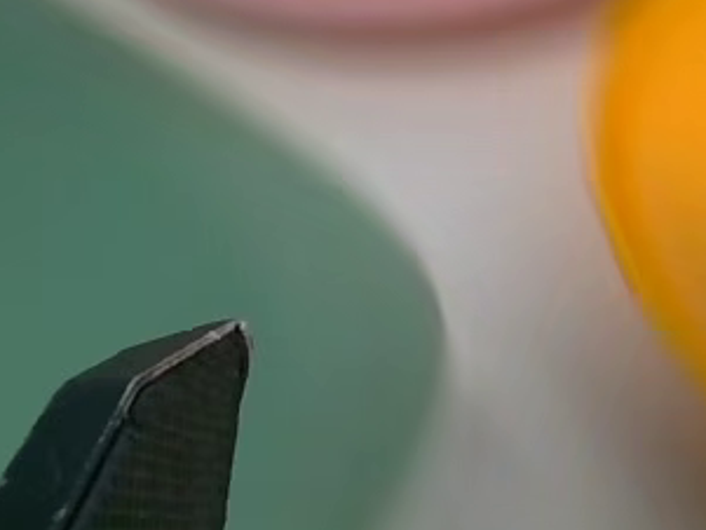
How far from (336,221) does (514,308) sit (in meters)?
0.04

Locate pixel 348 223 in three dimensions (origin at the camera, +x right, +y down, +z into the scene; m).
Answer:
(0.000, -0.009, 0.197)

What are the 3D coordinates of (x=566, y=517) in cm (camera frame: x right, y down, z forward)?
(3.6, 4.3, 15.3)

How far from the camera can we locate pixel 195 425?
8.6 centimetres

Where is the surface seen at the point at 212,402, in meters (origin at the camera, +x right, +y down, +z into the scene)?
(-0.013, 0.013, 0.091)

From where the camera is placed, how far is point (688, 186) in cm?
18.6

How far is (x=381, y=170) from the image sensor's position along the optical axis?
207 millimetres

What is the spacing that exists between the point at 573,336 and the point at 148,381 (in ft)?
0.36

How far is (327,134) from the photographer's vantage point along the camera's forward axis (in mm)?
216

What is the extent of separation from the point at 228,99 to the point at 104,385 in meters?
0.16

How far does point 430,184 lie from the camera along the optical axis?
0.665 ft

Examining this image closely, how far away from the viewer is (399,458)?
0.530 ft

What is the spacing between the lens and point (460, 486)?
0.16 metres

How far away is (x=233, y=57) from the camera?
0.772 feet

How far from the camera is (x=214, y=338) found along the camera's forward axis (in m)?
0.09
